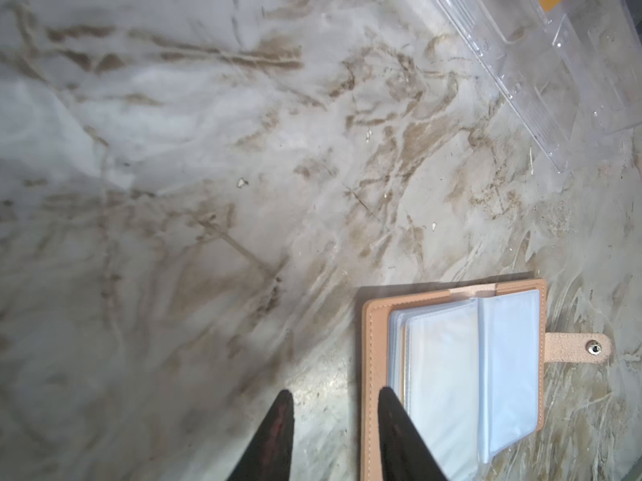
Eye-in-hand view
How far is the surface at [149, 95] to the surface at [15, 265] in meters? It comes to 0.059 meters.
Give me the depth of the surface at [548, 16]. Give it in meters. 0.154 meters, roughly.
Can you tell me which is farther away, the surface at [149, 95] or the surface at [326, 435]? The surface at [326, 435], it's more distant.
how far away is the surface at [15, 265] from the camera in this shot
Give it in meters. I'd say 0.079 meters.
Which object has the greater depth, the surface at [496, 103] or the surface at [275, 253]? The surface at [496, 103], by depth.
How far off is the surface at [261, 191] from whoever took this picture in meters? It's roughly 0.107 meters from the lens.
